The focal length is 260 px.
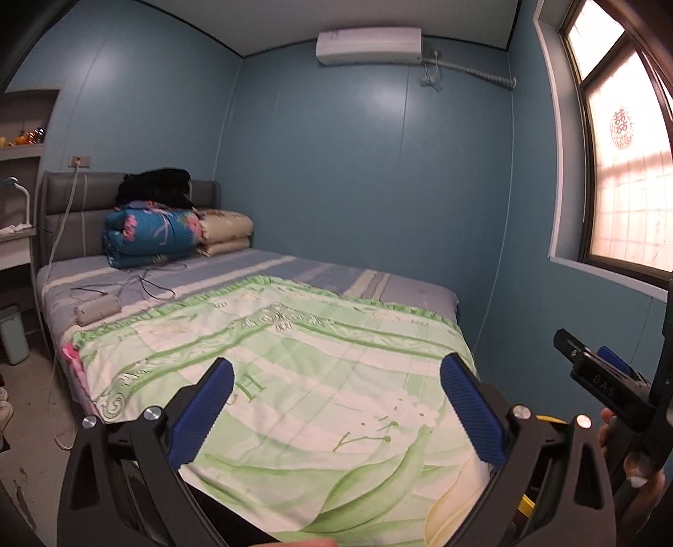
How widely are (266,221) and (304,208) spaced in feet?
1.292

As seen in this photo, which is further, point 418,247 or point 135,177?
point 418,247

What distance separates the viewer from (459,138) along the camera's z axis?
4.982 ft

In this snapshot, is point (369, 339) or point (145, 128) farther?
point (145, 128)

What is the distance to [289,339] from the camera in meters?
0.703

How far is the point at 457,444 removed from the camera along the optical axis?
0.349 meters

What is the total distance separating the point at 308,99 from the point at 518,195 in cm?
185.3

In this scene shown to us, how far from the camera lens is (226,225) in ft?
6.106

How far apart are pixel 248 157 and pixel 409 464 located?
255.6cm

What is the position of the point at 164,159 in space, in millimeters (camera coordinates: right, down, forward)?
(-1520, -1117, 1703)

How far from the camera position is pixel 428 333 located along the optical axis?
2.594 ft

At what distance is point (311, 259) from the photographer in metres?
2.042

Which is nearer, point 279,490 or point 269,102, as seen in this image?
point 279,490

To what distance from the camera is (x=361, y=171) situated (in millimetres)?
1834

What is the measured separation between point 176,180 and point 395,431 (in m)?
1.816

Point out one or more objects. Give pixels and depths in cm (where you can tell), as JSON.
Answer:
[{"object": "grey roll", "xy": [97, 312]}, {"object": "small pale bin", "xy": [13, 333]}, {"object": "green floral quilt", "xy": [303, 379], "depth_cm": 53.4}]

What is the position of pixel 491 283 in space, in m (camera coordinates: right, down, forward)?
(1.129, -0.015, 1.646)

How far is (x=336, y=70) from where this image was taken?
1.688 m
